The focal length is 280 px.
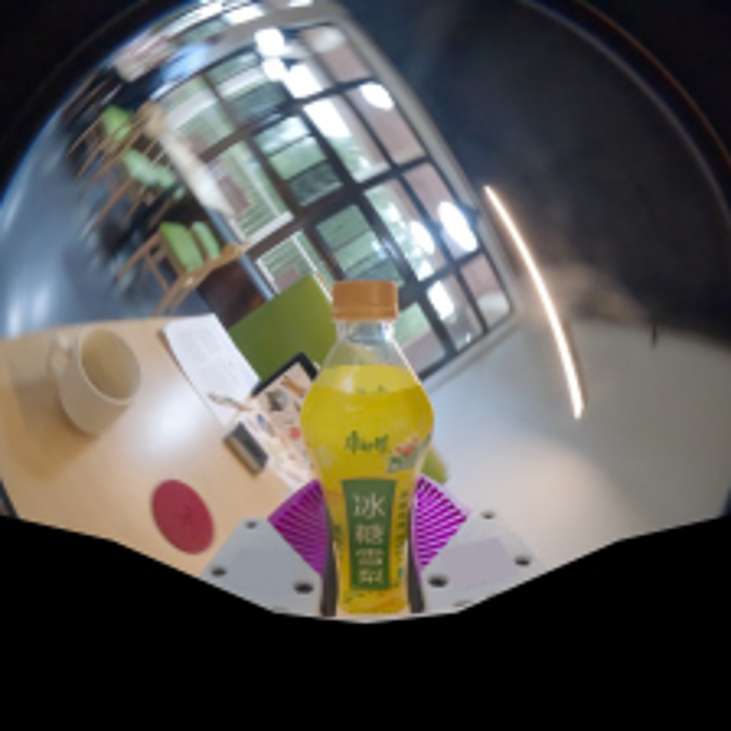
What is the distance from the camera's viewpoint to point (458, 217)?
1802 mm

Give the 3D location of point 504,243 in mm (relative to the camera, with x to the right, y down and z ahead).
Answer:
(1564, -1381, 2778)

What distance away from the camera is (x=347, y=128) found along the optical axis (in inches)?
97.62

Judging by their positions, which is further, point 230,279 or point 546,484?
point 230,279

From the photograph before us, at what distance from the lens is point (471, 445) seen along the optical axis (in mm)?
1971

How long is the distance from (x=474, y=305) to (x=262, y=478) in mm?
3395

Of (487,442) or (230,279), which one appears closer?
(487,442)

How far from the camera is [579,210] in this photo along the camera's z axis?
60.46 inches

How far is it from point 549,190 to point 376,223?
1903 millimetres

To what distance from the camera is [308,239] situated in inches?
113.09

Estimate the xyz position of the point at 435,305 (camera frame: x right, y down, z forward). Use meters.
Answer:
(0.812, -0.699, 3.282)

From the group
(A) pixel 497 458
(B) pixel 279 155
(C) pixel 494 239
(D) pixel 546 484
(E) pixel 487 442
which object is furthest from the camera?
(C) pixel 494 239

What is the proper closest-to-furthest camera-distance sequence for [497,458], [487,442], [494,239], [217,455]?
[217,455] → [497,458] → [487,442] → [494,239]

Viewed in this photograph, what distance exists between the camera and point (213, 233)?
7.853 ft

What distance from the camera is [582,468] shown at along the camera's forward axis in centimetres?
110.3

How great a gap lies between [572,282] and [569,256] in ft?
0.847

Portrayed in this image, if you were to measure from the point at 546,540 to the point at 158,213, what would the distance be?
3.969m

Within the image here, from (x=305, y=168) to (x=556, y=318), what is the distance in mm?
2956

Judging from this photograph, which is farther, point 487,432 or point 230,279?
point 230,279

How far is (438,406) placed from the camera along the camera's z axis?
281.9 cm

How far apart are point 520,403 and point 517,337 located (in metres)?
1.248

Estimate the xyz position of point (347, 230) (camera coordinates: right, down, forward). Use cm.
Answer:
(-21.8, -147.6, 290.3)

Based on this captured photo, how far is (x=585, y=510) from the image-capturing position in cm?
87.8
